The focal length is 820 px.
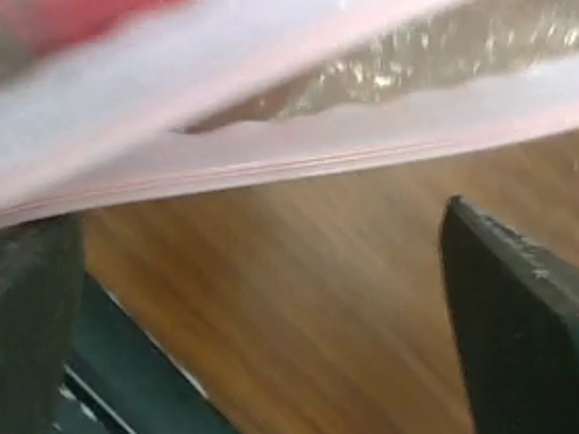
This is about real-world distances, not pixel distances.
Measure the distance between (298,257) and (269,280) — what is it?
11 mm

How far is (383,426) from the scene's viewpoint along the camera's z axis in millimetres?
255

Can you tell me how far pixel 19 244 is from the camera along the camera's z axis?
12.0 cm

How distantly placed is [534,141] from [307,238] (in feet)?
0.251

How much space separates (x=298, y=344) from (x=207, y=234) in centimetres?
4.3

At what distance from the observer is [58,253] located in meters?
0.138

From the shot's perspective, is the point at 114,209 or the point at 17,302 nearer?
the point at 17,302

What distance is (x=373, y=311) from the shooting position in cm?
25.0

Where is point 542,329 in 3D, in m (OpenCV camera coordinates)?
(0.030, 0.013, 0.100)

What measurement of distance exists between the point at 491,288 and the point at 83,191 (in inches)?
2.92

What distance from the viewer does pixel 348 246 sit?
24.6cm

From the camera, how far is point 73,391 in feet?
0.785

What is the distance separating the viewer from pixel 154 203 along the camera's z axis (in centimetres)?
23.6

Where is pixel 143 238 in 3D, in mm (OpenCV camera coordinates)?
(-42, 6, 237)

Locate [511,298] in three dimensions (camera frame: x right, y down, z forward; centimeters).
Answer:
(3.0, 1.1, 11.2)

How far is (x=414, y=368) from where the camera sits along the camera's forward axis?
0.254m

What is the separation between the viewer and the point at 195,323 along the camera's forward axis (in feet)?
0.794

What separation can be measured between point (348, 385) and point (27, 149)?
0.486ft

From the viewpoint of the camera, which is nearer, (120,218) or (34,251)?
(34,251)

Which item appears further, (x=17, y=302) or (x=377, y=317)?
(x=377, y=317)

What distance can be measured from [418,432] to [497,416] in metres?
0.140
